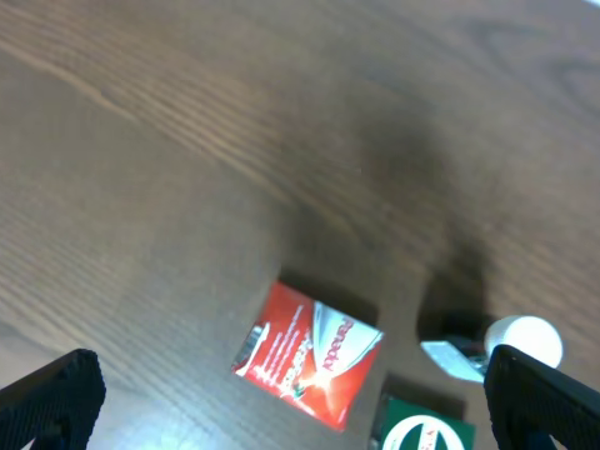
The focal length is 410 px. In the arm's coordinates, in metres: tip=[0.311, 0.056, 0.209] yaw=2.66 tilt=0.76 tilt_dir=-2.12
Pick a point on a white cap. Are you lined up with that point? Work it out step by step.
White cap: at (524, 331)
Where the gripper would land if it went straight down: (263, 357)
Gap right in the picture ≈ 0.133 m
Gap up in the picture ≈ 0.014 m
Picture right, in the arm's axes = (cos(yaw), sin(yaw)) = (cos(2.66), sin(2.66)) = (-0.886, 0.463)
Picture up, in the arm's axes = (-sin(yaw), cos(yaw)) = (-0.463, -0.886)
Move = gap right * picture right + gap up * picture up = 0.133 * (-0.886, 0.463) + 0.014 * (-0.463, -0.886) = (-0.124, 0.049) m
New position = tip + move = (0.311, 0.056) + (-0.124, 0.049) = (0.187, 0.105) m
Length of the move = sqrt((-0.124)^2 + 0.049^2) = 0.133 m
Lined up (within 0.02 m)? 0.133 >= 0.02, so no
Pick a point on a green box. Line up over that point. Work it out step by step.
Green box: at (451, 433)
Where the gripper would land if it went straight down: (263, 357)
Gap right in the picture ≈ 0.127 m
Gap up in the picture ≈ -0.049 m
Picture right, in the arm's axes = (cos(yaw), sin(yaw)) = (cos(2.66), sin(2.66)) = (-0.886, 0.463)
Picture up, in the arm's axes = (-sin(yaw), cos(yaw)) = (-0.463, -0.886)
Move = gap right * picture right + gap up * picture up = 0.127 * (-0.886, 0.463) + (-0.049) * (-0.463, -0.886) = (-0.090, 0.102) m
New position = tip + move = (0.311, 0.056) + (-0.090, 0.102) = (0.221, 0.158) m
Length of the move = sqrt((-0.090)^2 + 0.102^2) = 0.136 m
Lined up to begin with (within 0.02 m)? 0.136 >= 0.02, so no
